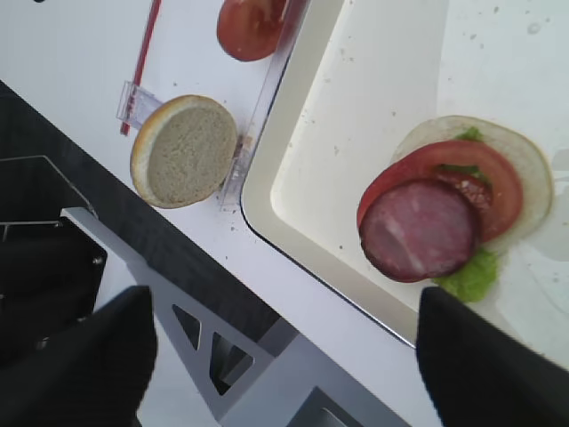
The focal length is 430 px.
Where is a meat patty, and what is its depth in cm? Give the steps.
Location: (418, 229)
Endpoints: (361, 242), (477, 219)
Apparent span = sqrt((477 - 361)^2 + (242 - 219)^2) = 118 px
Actual span ≈ 6.1 cm
Distance = focal length * actual span / apparent span = 430 * 6.1 / 118 = 22.2 cm
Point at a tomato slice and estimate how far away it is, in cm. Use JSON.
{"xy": [484, 182], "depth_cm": 22.3}
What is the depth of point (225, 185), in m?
0.324
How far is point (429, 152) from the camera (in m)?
0.235
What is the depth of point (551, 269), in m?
0.230
